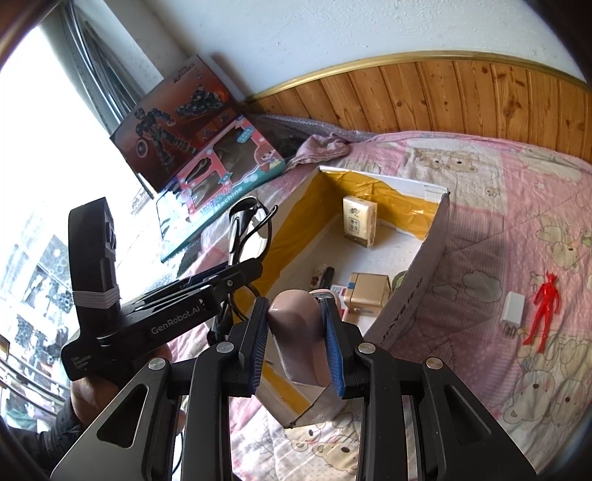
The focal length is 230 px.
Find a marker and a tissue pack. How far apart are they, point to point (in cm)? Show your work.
Marker: pixel (328, 276), depth ≈ 36.7 cm
Tissue pack: pixel (359, 226), depth ≈ 35.6 cm
Difference in the image plane ≈ 9.5 cm
Depth difference = 36.7 - 35.6 = 1.1 cm
Total distance = √(difference in the image plane² + depth difference²) = √(9.5² + 1.1²) = 9.6 cm
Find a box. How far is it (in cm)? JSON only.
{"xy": [426, 266], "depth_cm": 22.4}
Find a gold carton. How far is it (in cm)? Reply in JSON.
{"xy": [368, 291], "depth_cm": 27.7}
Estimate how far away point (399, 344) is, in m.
0.26
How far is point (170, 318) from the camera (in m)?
0.11
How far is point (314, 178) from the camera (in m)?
0.38
